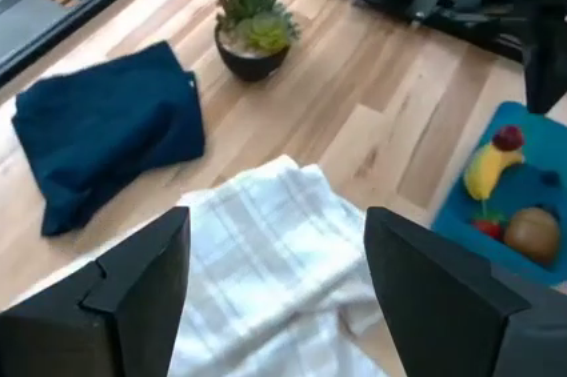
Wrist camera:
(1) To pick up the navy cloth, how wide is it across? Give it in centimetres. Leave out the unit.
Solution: 20.9
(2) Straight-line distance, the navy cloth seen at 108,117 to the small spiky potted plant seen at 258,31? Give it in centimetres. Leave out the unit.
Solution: 21.4
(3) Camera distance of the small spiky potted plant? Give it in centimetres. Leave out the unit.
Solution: 53.6
